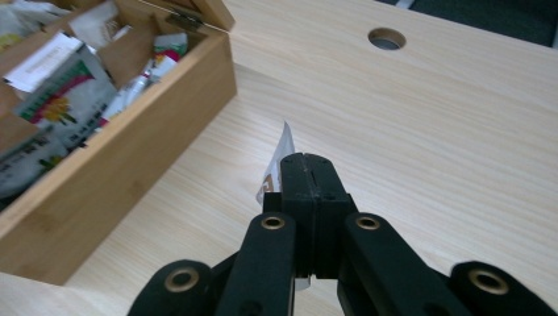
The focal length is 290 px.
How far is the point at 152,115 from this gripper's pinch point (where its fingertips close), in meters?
0.152

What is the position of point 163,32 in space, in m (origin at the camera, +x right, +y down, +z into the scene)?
(-0.113, -0.124, 0.281)

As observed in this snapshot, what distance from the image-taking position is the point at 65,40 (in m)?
0.267

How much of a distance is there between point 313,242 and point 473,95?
33.7 cm

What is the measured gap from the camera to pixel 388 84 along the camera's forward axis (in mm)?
331

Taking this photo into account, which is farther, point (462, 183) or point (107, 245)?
point (462, 183)

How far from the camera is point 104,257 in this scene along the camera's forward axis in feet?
0.727

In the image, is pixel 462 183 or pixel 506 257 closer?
pixel 506 257

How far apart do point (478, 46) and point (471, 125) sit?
14.8 centimetres

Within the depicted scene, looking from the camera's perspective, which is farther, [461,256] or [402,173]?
[402,173]

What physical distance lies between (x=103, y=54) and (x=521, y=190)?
392 millimetres

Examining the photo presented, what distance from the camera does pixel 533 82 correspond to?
33.9cm

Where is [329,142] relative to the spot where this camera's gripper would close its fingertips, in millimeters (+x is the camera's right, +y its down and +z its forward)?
(42, -21, 172)

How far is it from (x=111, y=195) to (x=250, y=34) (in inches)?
10.55

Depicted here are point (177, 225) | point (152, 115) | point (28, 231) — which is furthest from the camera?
point (177, 225)

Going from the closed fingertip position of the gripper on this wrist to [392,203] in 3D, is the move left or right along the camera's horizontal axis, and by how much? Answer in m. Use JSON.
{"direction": "right", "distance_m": 0.091}

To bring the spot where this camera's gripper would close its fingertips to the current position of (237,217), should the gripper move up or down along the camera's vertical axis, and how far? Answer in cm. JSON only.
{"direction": "down", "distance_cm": 4.4}

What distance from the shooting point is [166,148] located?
24.8cm

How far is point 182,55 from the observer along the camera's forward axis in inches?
10.53

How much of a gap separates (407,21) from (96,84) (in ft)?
1.303

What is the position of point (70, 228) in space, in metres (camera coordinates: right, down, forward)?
(-0.142, 0.048, 0.193)

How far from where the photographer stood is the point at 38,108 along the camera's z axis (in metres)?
0.208

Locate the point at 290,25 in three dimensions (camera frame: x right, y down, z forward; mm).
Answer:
(16, -182, 393)

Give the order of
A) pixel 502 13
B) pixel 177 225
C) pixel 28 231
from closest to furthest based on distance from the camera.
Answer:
pixel 28 231 < pixel 177 225 < pixel 502 13

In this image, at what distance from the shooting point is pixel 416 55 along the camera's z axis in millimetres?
362

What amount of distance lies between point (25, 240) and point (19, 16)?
0.243m

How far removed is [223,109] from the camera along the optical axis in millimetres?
306
